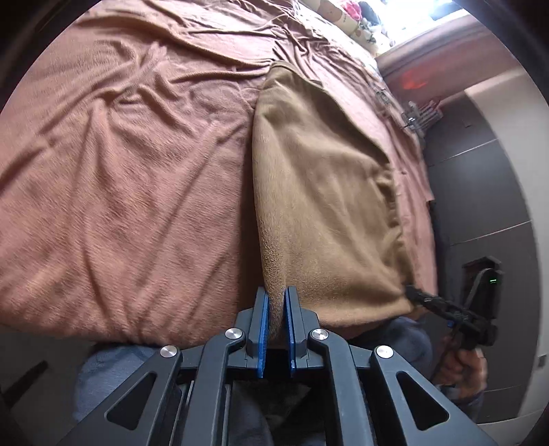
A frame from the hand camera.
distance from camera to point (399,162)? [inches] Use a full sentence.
Relative to the camera, point (399,162) sits at a depth of 19.7 in.

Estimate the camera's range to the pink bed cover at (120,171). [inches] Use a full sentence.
Measured from the camera, the pink bed cover at (120,171) is 4.5 in away.

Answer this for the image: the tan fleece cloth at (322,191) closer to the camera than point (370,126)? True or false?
true

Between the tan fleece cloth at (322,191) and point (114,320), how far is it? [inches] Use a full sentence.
The straight-line distance between point (114,320) and the tan fleece cloth at (322,191) is 8.1 in.

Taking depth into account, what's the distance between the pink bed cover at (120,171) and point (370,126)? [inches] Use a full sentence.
Going straight from the pink bed cover at (120,171) to point (370,126) covers 21.7 in.

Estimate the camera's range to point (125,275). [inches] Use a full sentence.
The depth of point (125,275) is 4.0 in.

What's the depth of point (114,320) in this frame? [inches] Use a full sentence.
From the viewpoint of this photo, point (114,320) is 3.5 in away.

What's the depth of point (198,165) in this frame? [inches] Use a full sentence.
From the lens, point (198,165) is about 6.0 in away.

